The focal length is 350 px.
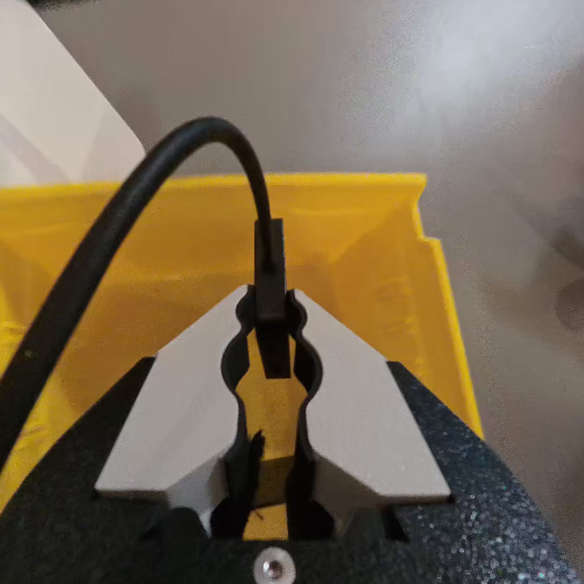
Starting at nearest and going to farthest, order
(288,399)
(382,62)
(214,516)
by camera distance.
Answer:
(214,516)
(288,399)
(382,62)

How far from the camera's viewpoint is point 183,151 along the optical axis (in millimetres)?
71

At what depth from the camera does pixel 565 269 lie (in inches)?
13.50

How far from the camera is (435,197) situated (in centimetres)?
32.2

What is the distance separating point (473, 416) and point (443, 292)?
0.060m

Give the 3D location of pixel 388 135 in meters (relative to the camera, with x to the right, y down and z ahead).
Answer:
(0.080, -0.130, 0.322)

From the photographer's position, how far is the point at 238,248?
221 millimetres

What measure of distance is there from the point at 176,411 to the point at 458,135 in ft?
1.180

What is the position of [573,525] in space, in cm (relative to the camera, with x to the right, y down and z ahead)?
(22.6, 19.1, 28.2)

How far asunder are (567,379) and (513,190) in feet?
0.574

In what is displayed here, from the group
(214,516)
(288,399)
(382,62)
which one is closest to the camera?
(214,516)

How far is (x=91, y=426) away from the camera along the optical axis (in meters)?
0.070

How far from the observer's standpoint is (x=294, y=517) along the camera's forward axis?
0.219m

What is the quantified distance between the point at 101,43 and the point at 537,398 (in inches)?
17.31

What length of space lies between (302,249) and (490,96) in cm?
26.5

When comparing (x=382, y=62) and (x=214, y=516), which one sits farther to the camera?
(x=382, y=62)

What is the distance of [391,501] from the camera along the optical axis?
0.060 m

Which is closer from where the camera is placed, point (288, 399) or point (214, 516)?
point (214, 516)

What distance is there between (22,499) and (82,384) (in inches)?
7.02

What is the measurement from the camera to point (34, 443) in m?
0.149

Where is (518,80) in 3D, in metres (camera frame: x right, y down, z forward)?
(0.216, -0.201, 0.380)

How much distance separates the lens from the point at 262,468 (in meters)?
0.223
